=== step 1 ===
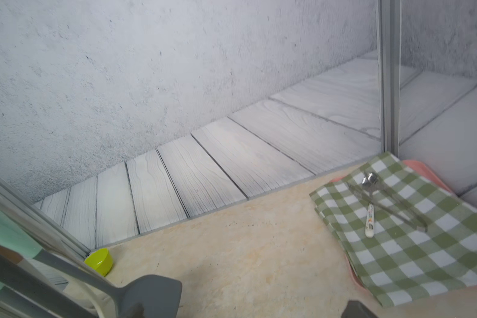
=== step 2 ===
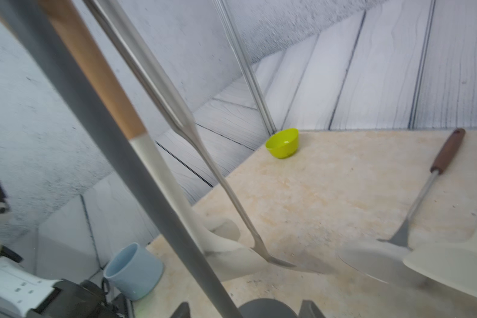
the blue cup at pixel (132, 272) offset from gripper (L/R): left: 9.9 in
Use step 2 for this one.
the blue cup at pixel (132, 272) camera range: 17.4 in
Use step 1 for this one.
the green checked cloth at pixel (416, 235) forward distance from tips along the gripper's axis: 8.8 in
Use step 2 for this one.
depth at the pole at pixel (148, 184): 6.1 in
